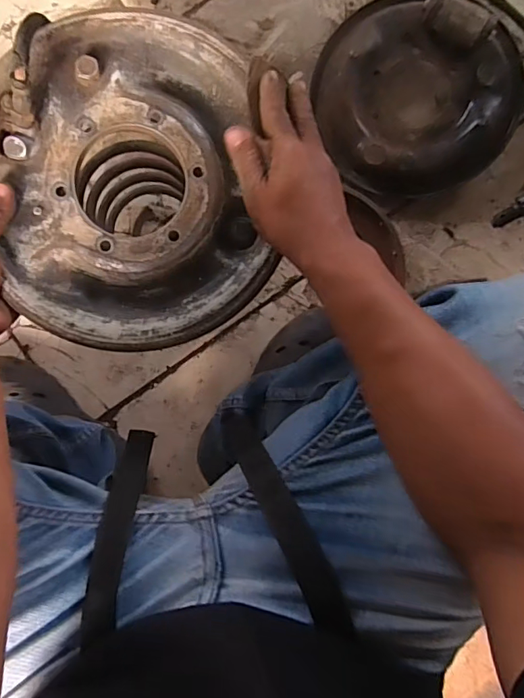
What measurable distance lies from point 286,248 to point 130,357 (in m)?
0.415

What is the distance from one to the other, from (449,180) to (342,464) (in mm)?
484

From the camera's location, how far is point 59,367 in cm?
70.6

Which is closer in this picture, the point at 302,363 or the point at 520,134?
the point at 302,363

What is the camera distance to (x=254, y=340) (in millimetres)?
726

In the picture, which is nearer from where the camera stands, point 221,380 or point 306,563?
point 306,563

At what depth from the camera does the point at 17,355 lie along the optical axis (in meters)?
0.699

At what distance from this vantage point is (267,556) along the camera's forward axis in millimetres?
375

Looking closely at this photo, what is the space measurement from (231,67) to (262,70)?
0.027 meters

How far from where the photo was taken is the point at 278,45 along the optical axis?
2.290ft

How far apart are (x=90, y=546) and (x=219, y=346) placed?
39.4 cm

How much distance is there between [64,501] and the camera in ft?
1.307

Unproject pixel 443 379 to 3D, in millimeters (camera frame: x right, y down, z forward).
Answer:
(108, 17, 317)

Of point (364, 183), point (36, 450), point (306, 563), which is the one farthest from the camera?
point (364, 183)

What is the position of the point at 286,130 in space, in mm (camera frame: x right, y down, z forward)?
(18, -163, 367)

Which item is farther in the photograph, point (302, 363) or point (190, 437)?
point (190, 437)

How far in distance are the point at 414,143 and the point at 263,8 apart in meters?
0.293

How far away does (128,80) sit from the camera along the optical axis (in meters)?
0.393

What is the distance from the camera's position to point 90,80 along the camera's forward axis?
1.242ft

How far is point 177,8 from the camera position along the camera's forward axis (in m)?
0.680

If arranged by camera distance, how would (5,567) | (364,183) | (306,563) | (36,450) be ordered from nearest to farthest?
(5,567)
(306,563)
(36,450)
(364,183)

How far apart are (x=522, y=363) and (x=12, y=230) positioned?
0.389 meters

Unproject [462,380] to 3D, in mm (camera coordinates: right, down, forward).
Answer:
(120, 18, 320)
